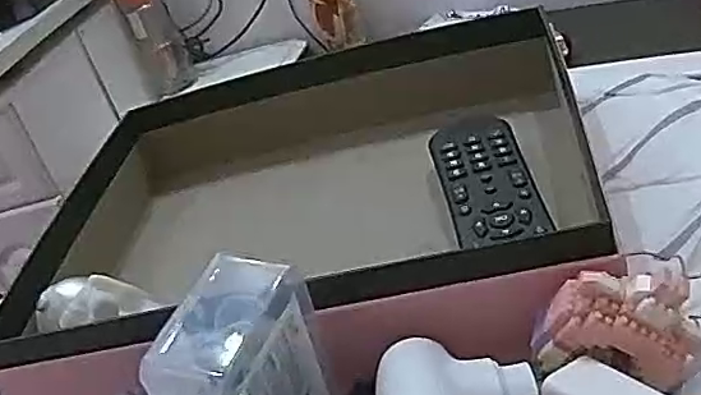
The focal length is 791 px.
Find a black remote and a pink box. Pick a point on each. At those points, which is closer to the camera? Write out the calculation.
Black remote: at (486, 182), depth ≈ 37.0 cm
Pink box: at (478, 307), depth ≈ 27.9 cm
Comparison: 27.9 < 37.0
Closer: pink box
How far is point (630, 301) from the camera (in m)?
0.243
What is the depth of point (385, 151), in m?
0.454
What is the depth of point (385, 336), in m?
0.290
